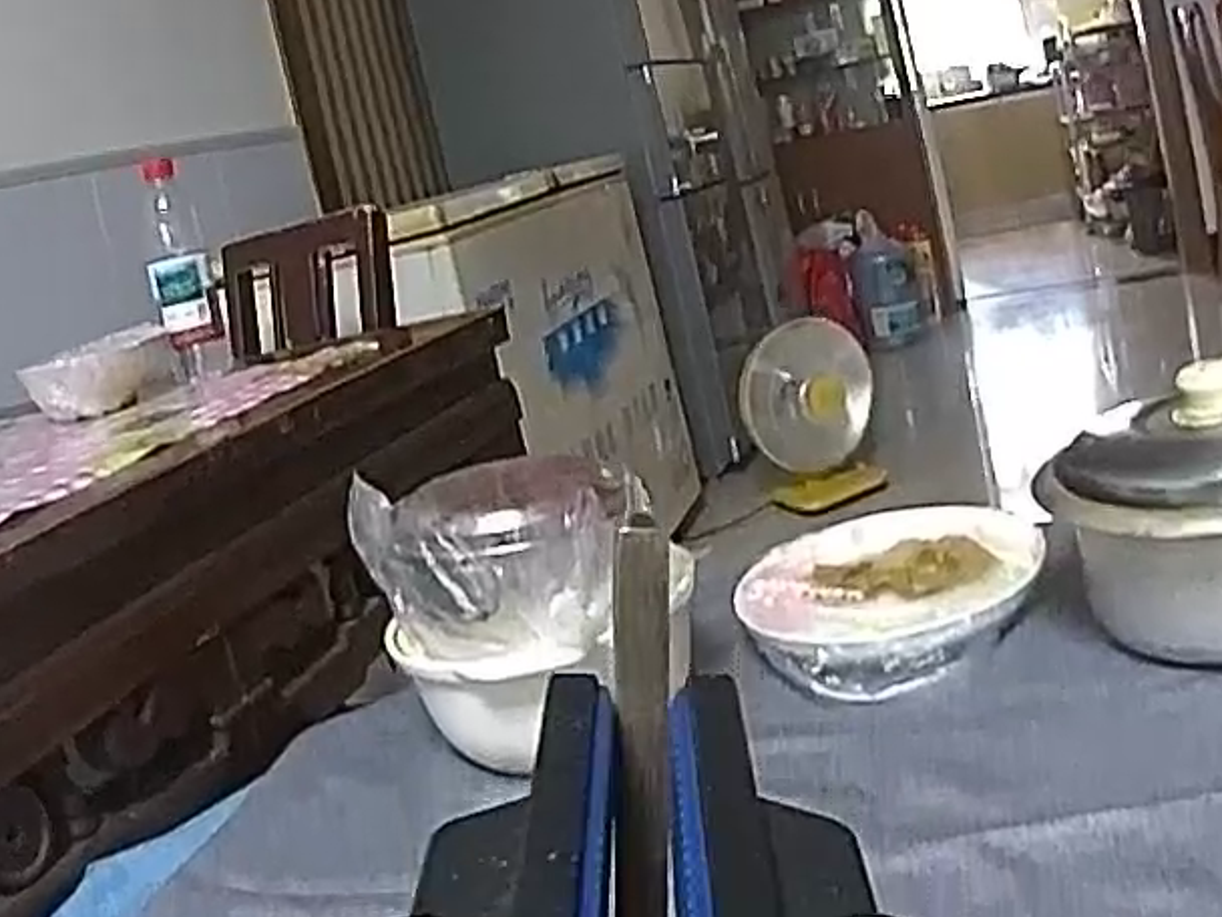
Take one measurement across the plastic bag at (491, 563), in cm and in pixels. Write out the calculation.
Physical size ~ 10.9 cm
Edge pixels: (489, 464), (493, 655)
Size in the image = sqrt((493 - 489)**2 + (655 - 464)**2) = 191 px
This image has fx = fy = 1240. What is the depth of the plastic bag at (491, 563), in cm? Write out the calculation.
Depth = focal length * physical size / size in the image = 1240 * 10.9 / 191 = 70.8 cm
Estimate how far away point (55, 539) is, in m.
0.644
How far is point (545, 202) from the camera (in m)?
2.377
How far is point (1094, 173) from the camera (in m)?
4.833
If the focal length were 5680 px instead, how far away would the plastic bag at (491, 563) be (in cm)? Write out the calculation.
Depth = focal length * physical size / size in the image = 5680 * 10.9 / 191 = 324.1 cm
